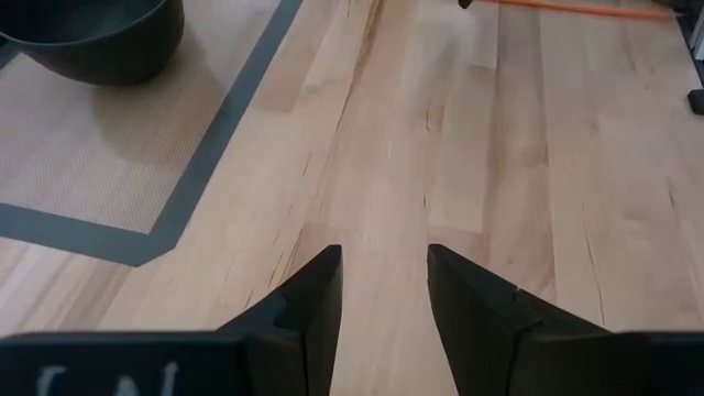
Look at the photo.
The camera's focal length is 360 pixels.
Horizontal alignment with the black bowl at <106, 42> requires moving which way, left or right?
left

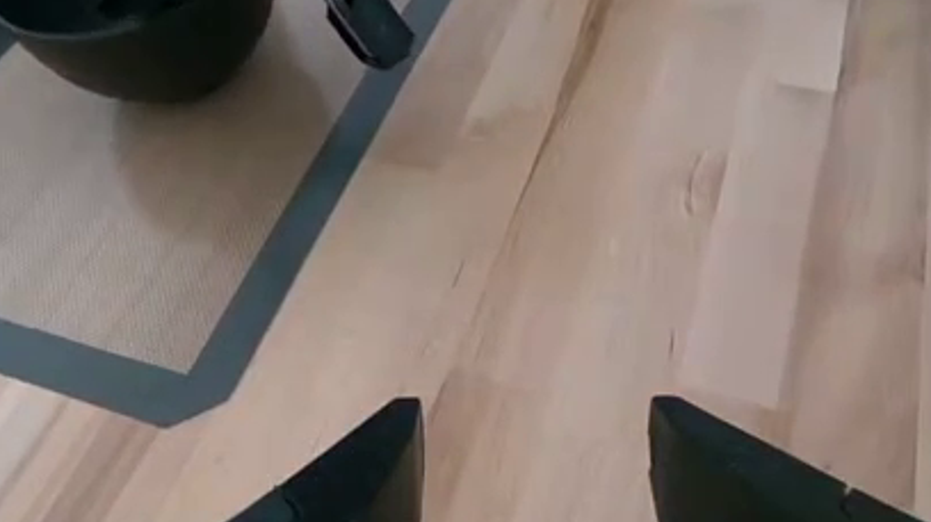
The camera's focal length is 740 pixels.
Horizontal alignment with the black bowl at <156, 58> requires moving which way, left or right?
left

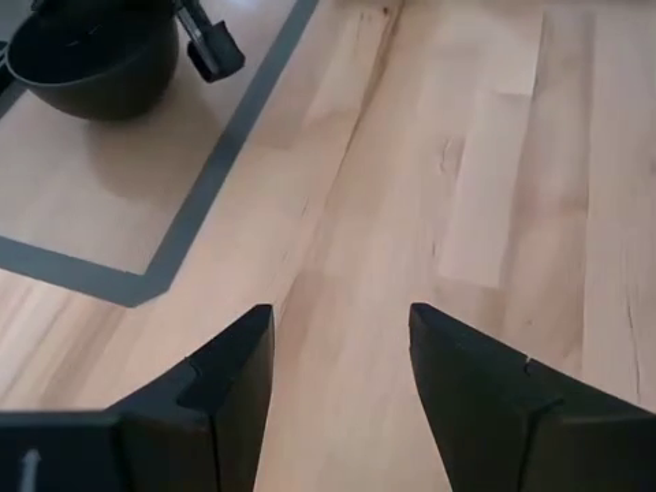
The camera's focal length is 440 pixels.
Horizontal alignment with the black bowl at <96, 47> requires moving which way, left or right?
left

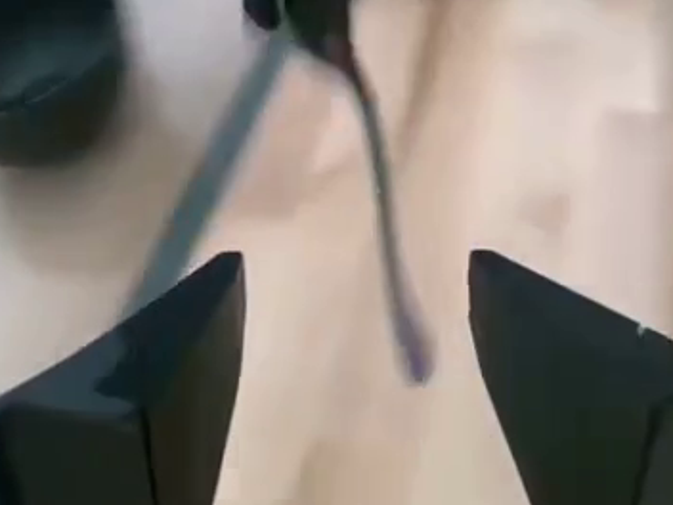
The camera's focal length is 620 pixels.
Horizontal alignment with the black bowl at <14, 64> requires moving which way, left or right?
left

